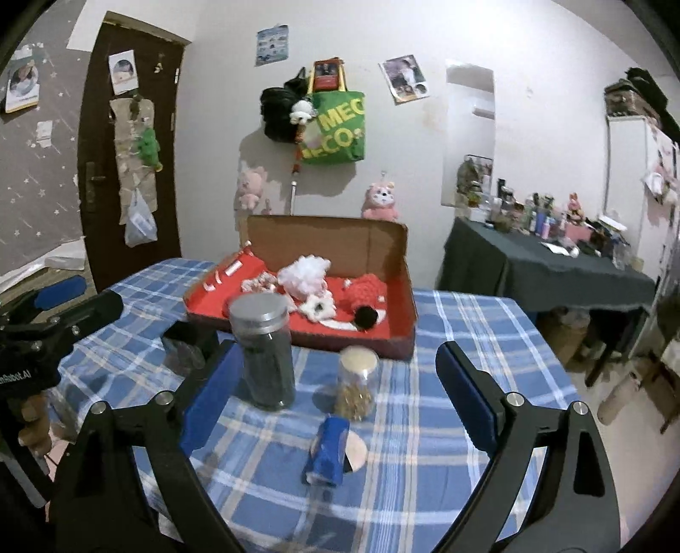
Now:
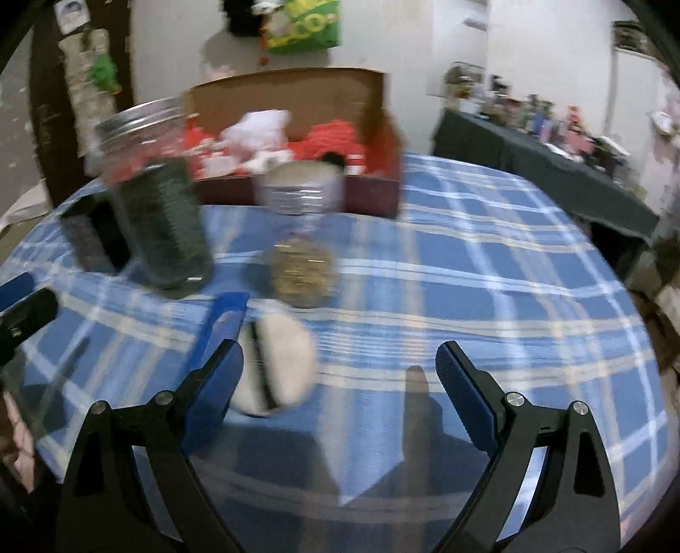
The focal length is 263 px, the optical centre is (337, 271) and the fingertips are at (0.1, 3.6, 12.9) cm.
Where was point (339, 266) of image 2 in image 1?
[374, 397]
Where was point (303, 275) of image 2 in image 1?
[356, 405]
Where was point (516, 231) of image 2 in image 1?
[494, 361]
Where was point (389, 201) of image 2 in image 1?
[405, 354]
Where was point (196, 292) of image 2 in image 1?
[285, 409]
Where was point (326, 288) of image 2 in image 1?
[367, 411]
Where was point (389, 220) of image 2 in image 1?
[404, 363]
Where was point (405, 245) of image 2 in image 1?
[412, 382]
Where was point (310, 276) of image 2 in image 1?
[360, 405]
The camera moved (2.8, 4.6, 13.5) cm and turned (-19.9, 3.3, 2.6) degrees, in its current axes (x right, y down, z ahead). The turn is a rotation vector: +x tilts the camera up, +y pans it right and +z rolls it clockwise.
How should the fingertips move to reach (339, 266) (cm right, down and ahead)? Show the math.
Same point in image 1: (374, 397)
Lens distortion: too large to triangulate
Depth ≈ 18.4 cm
Right of the camera = (x − centre x) × depth ÷ focal length = (339 − 337) × 18.4 ÷ 263 = 0.1 cm
Down from the camera = (y − centre y) × depth ÷ focal length = (266 − 271) × 18.4 ÷ 263 = -0.3 cm
Offset = (right, down, depth) − fingertips = (0.1, -0.3, 18.4) − (0.1, 3.6, 12.9) = (0.0, -3.9, 5.5) cm
Is that point where the fingertips would close? no
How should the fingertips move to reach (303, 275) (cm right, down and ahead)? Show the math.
Same point in image 1: (356, 405)
Lens distortion: too large to triangulate
Depth ≈ 14.6 cm
Right of the camera = (x − centre x) × depth ÷ focal length = (303 − 337) × 14.6 ÷ 263 = -1.9 cm
Down from the camera = (y − centre y) × depth ÷ focal length = (275 − 271) × 14.6 ÷ 263 = 0.2 cm
Offset = (right, down, depth) − fingertips = (-1.9, 0.2, 14.6) − (0.1, 3.6, 12.9) = (-2.0, -3.4, 1.7) cm
Is that point where the fingertips would close? no
